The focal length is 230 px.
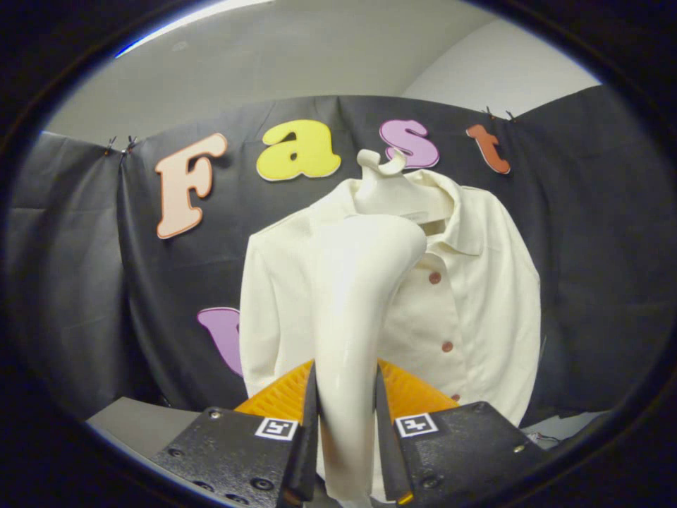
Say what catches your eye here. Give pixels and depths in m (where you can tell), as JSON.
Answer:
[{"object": "pale bench", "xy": [135, 424]}, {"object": "cream shirt", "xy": [491, 295], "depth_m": 0.237}, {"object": "black cloth wall", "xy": [598, 247]}, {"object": "garment steamer", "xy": [357, 295]}, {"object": "pale hanger", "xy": [386, 185]}]

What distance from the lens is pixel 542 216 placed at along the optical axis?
26.68 inches

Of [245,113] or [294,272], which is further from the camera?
[245,113]

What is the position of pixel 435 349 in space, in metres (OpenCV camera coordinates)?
(0.107, 0.121, 0.220)

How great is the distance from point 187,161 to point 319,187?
0.444 meters

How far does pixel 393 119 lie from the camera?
0.666m

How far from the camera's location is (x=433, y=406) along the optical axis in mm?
72

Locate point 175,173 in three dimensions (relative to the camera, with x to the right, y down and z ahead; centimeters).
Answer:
(-50.8, -29.3, 54.5)

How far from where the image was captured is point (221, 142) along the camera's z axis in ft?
1.908

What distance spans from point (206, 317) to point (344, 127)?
788mm

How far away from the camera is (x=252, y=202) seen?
591mm

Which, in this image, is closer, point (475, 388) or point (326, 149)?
point (475, 388)

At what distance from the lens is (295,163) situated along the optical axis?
61.9cm

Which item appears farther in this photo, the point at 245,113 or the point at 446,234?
the point at 245,113

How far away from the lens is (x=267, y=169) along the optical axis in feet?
1.987

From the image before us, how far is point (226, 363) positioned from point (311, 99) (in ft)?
3.412

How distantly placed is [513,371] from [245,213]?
2.283 feet

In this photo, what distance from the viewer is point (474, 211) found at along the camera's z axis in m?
0.277
